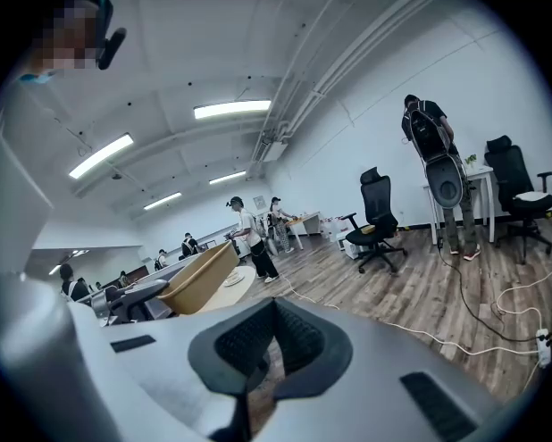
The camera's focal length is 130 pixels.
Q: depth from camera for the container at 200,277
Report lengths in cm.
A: I'd estimate 17.9 cm.
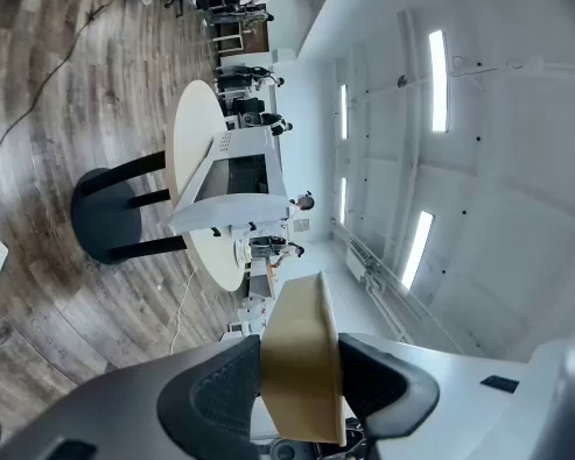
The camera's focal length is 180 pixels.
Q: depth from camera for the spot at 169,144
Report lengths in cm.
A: I'd estimate 38.6 cm.
